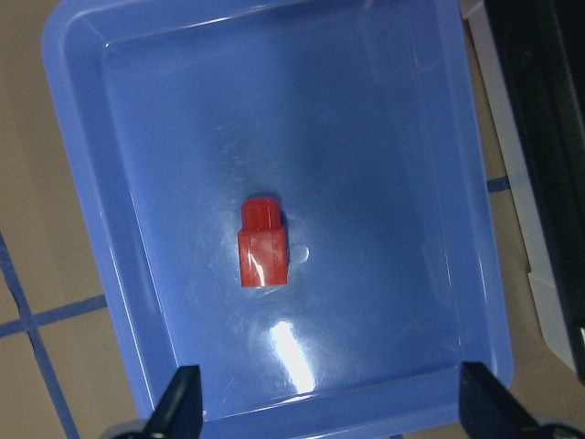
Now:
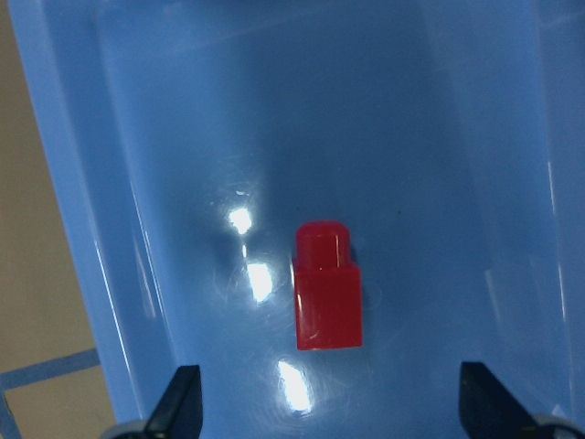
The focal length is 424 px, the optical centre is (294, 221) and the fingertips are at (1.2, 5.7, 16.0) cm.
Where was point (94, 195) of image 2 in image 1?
[102, 187]
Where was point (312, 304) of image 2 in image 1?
[249, 254]
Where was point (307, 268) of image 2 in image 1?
[247, 230]
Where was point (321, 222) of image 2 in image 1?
[258, 198]
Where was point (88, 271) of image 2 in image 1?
[100, 250]
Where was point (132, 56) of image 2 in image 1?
[128, 80]
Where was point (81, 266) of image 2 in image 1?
[95, 245]
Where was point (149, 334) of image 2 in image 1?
[144, 295]
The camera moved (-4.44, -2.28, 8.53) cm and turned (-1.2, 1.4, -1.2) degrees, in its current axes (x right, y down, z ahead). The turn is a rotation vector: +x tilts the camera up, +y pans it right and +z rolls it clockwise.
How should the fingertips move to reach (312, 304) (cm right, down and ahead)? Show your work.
In image 1: (249, 254)
Lens distortion: small
With the camera's turn undone = (249, 254) rotated by (1.2, -1.4, 1.2) degrees = (238, 244)
Parallax in x = 238 - 312 = -74 px
Pixels from centre = 238 - 294 = -56 px
Depth = (focal length * move right - pixels from centre * move ahead) / parallax = (424 * (-4.44) - (-56) * 8.53) / (-74) = (-1882.56 - (-477.68)) / (-74) = -1404.88 / (-74) = 19.0 cm
Right of the camera = (x - centre x) * depth / focal length = (312 - 294) * 19.0 / 424 = 0.8 cm
Down from the camera = (y - centre y) * depth / focal length = (304 - 221) * 19.0 / 424 = 3.7 cm
Offset = (right, down, depth) - fingertips = (0.8, 3.7, 19.0) - (1.2, 5.7, 16.0) = (-0.4, -2.0, 3.0) cm
Between the fingers? no
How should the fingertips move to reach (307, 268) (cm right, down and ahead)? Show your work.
In image 1: (247, 230)
Lens distortion: small
With the camera's turn undone = (247, 230) rotated by (1.2, -1.4, 1.2) degrees = (236, 220)
Parallax in x = 236 - 307 = -71 px
Pixels from centre = 236 - 294 = -58 px
Depth = (focal length * move right - pixels from centre * move ahead) / parallax = (424 * (-4.44) - (-58) * 8.53) / (-71) = (-1882.56 - (-494.74)) / (-71) = -1387.82 / (-71) = 19.5 cm
Right of the camera = (x - centre x) * depth / focal length = (307 - 294) * 19.5 / 424 = 0.6 cm
Down from the camera = (y - centre y) * depth / focal length = (268 - 221) * 19.5 / 424 = 2.2 cm
Offset = (right, down, depth) - fingertips = (0.6, 2.2, 19.5) - (1.2, 5.7, 16.0) = (-0.6, -3.5, 3.5) cm
Between the fingers? no
